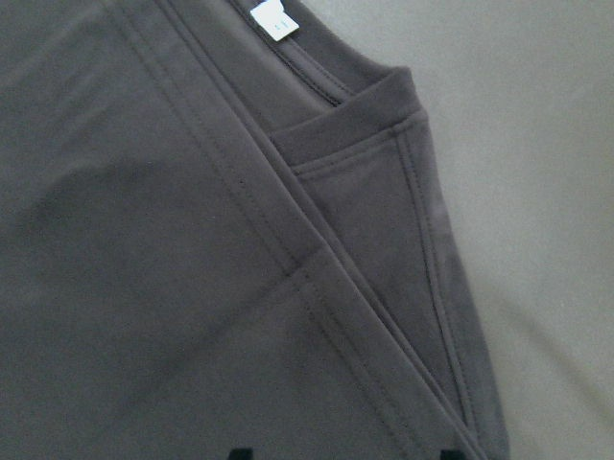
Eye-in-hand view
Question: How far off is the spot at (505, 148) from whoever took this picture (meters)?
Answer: 0.174m

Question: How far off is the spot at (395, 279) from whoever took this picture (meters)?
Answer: 0.172m

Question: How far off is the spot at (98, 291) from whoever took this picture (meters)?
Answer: 0.185m

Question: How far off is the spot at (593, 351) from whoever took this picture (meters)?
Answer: 0.163m

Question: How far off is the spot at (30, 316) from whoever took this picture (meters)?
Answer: 0.187m

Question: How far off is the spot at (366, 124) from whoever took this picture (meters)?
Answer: 0.177m

